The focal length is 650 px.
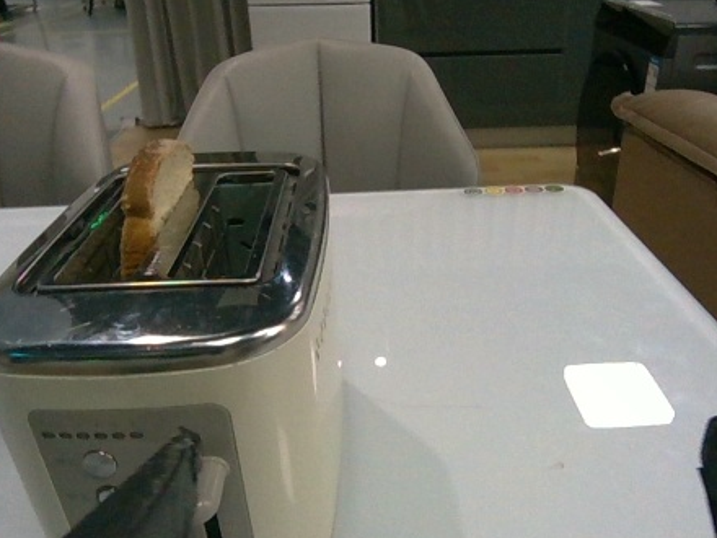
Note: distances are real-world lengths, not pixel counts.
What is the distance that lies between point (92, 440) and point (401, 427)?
0.27m

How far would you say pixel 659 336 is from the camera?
1.911 feet

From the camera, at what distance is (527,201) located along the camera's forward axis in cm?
85.6

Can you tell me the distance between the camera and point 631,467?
1.459ft

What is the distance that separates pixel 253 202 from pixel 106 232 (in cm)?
10.4

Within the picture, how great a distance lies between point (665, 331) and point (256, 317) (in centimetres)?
45.8

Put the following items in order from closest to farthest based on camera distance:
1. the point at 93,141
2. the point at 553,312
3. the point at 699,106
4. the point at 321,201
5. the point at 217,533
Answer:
the point at 217,533 → the point at 321,201 → the point at 553,312 → the point at 93,141 → the point at 699,106

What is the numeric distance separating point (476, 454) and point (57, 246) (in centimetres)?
30.8

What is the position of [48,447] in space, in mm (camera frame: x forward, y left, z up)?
(271, 131, -75)

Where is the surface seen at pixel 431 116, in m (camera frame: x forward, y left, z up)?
(1.021, -0.114, 0.238)

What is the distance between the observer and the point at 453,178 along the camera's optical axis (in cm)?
99.8

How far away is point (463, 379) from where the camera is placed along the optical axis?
0.54 meters

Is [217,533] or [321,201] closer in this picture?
[217,533]

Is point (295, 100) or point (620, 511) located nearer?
point (620, 511)

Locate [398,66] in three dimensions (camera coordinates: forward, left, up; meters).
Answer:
(1.051, -0.064, 0.325)

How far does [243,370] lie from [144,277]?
0.08 m

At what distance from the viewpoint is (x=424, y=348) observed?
0.58 m

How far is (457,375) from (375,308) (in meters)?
0.13

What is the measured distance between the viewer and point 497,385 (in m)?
0.53

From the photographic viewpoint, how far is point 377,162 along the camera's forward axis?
1075 millimetres

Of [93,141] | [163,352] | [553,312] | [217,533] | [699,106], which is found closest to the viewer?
[163,352]

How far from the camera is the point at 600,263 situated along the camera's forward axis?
707mm

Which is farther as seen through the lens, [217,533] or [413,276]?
[413,276]
